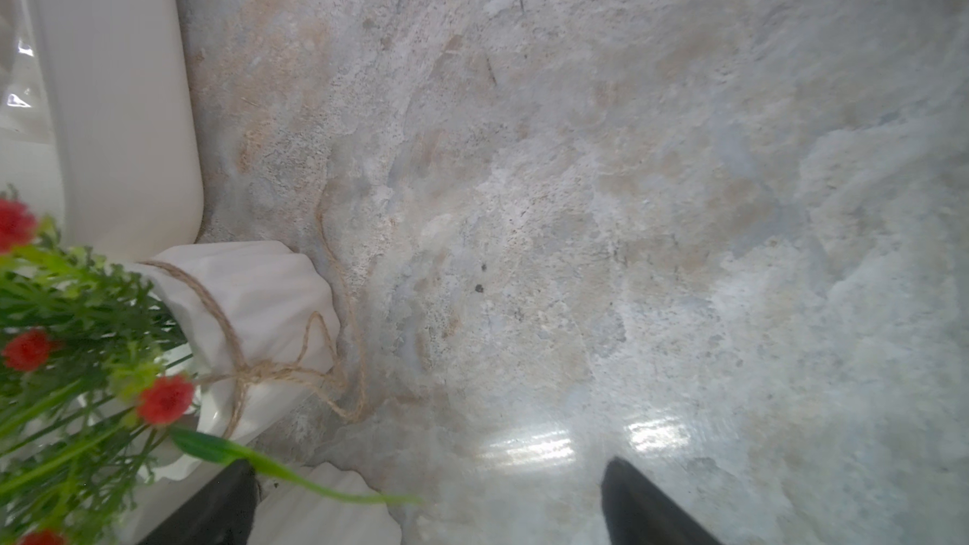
[request] how much sideways and how much vertical for the gripper to target the twine-tied pot at column 263, row 308
[reply] Correction is 7.9 centimetres to the left and 0.0 centimetres up.
[request] After a 5 centimetres push forward along its pointing axis, is the end effector still shy of the twine-tied pot at column 263, row 308?
[reply] Yes
